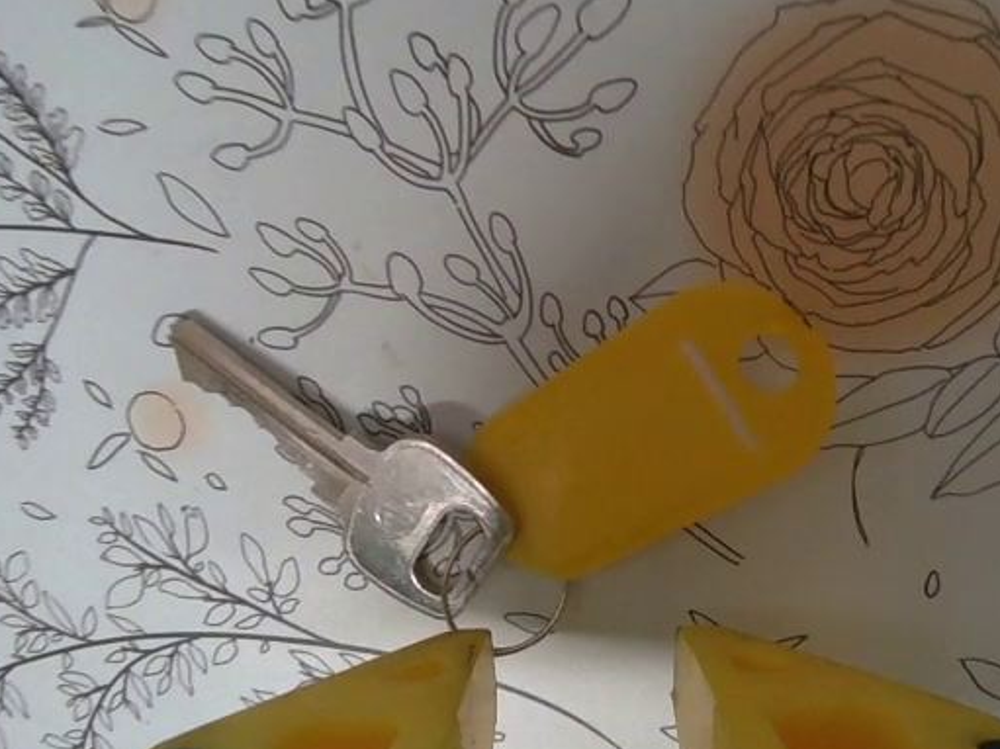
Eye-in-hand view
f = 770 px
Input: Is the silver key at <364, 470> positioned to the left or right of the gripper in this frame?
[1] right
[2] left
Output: 2
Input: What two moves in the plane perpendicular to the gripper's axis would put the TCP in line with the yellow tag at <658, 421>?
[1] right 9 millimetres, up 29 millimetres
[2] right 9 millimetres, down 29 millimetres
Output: 1
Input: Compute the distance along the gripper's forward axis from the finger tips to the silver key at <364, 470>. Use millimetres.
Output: 16 millimetres
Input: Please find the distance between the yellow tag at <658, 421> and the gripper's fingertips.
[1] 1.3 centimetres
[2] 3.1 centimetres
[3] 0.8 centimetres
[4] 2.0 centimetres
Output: 2
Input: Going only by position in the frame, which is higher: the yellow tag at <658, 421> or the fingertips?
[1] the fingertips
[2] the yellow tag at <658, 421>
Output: 2
